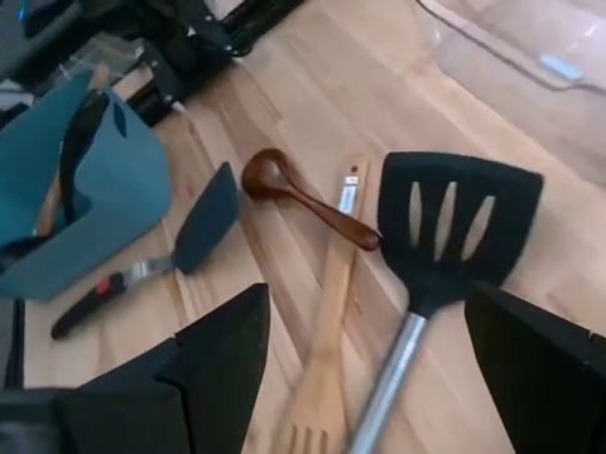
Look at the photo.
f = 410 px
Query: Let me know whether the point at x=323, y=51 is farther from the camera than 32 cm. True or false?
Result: true
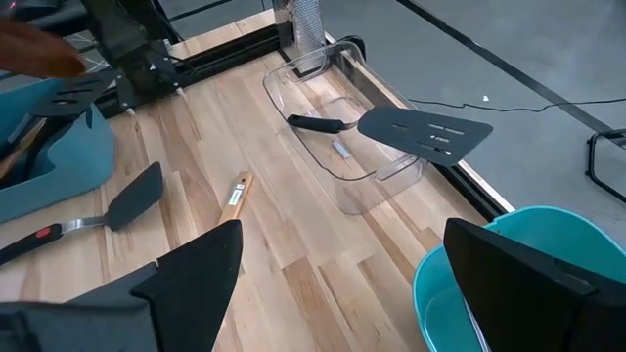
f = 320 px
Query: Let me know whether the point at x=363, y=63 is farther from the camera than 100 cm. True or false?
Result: false
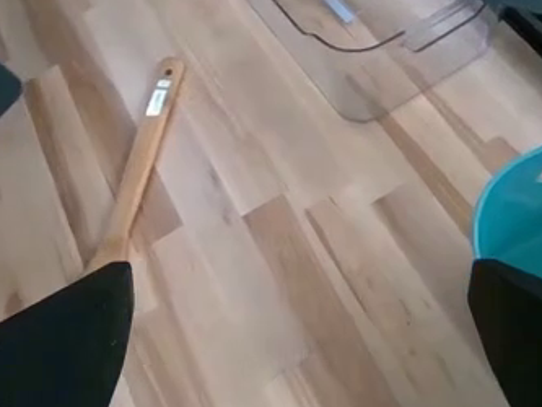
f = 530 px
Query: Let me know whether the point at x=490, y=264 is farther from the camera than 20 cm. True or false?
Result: false
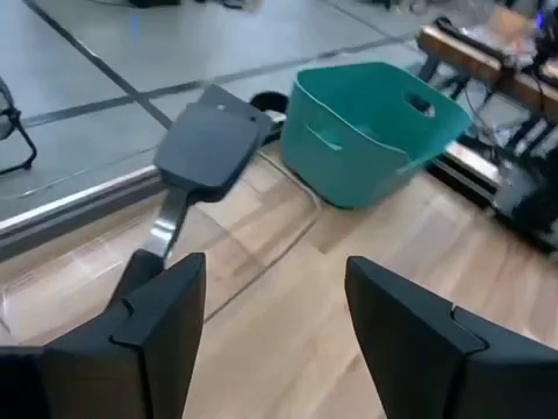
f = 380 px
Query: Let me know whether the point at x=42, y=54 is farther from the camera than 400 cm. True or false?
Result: false
